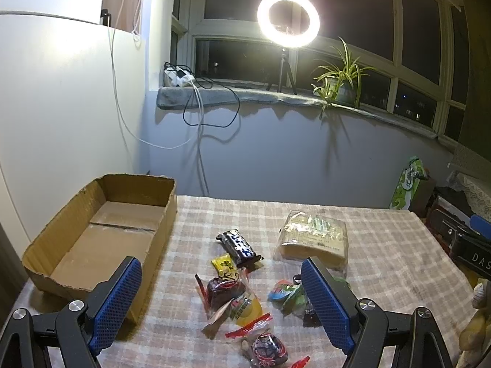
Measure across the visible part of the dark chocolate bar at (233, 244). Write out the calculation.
Physical span ≈ 6.6 cm
Opposite edges: (222, 232), (251, 264)
Apparent span = sqrt((251 - 222)^2 + (264 - 232)^2) = 43 px
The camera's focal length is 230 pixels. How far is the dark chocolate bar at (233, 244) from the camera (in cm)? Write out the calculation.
Distance from the camera = focal length * physical span / apparent span = 230 * 6.6 / 43 = 35.3 cm
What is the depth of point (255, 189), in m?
0.889
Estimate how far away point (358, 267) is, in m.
0.309
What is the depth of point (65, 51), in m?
0.270
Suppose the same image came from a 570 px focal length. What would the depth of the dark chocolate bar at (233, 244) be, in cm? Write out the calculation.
Distance from the camera = focal length * physical span / apparent span = 570 * 6.6 / 43 = 87.5 cm
